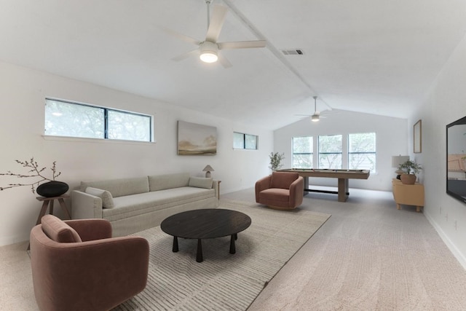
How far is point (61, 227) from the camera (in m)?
1.51
